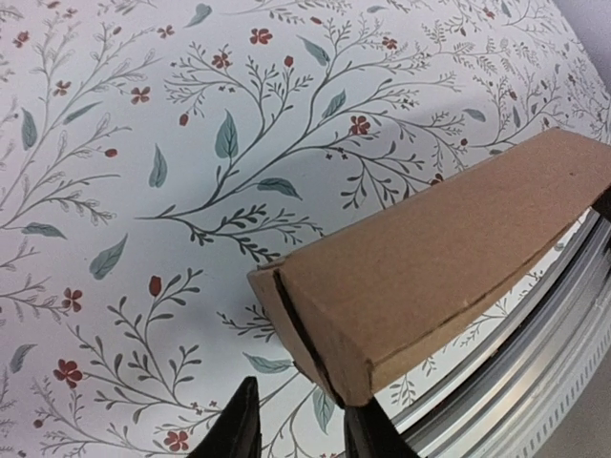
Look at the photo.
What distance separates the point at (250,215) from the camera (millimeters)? Looks like 187 millimeters.
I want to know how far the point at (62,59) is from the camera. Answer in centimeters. Somewhere near 16.9 centimeters.
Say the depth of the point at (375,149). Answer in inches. The point at (375,149) sits about 8.3 inches away.
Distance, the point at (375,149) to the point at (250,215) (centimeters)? Somewhere around 9.5 centimeters.
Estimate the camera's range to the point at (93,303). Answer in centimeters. Roughly 15.8 centimeters from the viewpoint.
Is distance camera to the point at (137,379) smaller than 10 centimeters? nope
